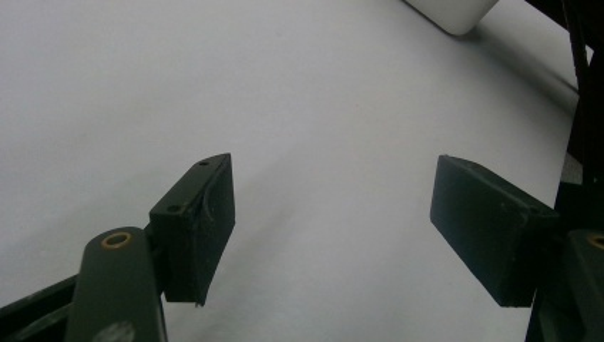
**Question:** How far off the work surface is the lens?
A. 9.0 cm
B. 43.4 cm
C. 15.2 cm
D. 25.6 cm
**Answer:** C

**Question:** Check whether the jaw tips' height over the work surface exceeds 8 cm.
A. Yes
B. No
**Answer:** B

